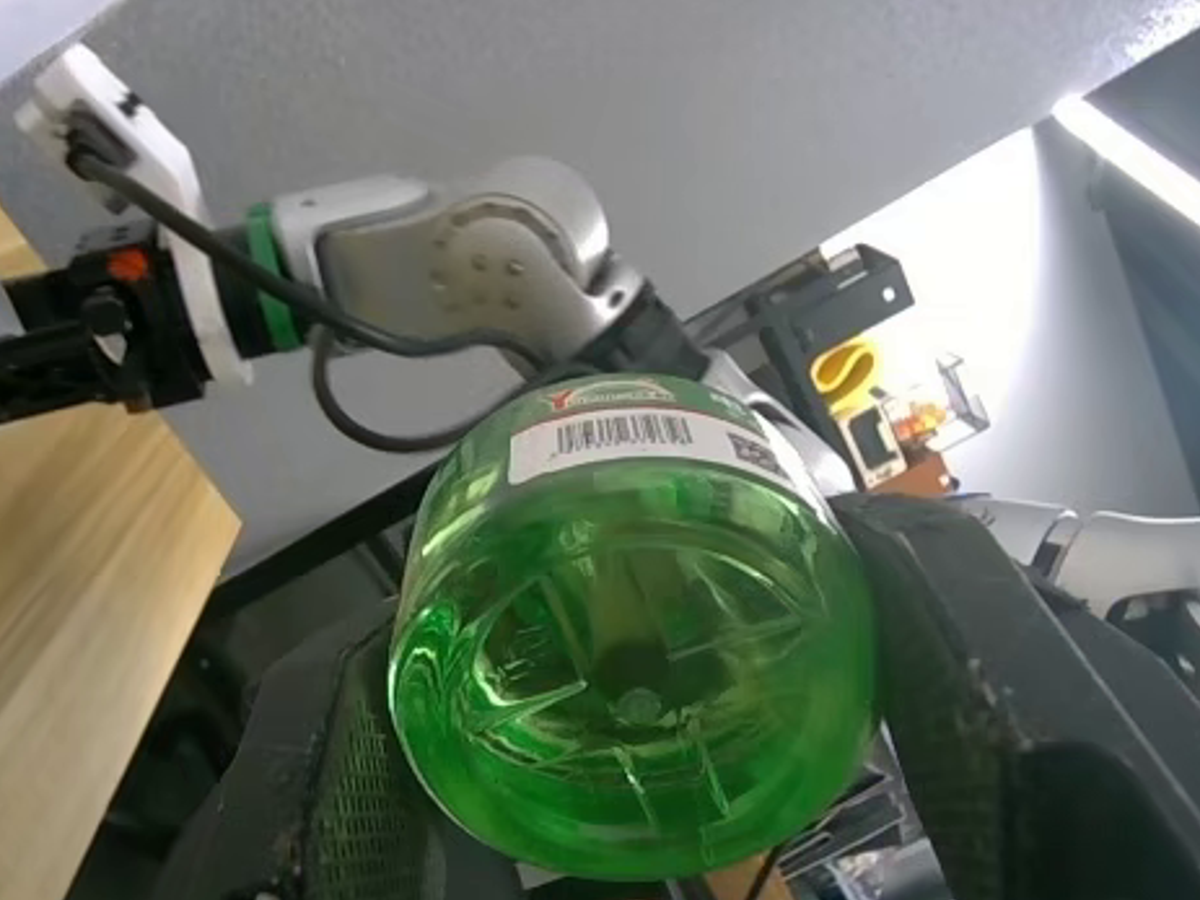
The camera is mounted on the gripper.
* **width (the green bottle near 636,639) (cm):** 4.1
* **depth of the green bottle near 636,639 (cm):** 9.2
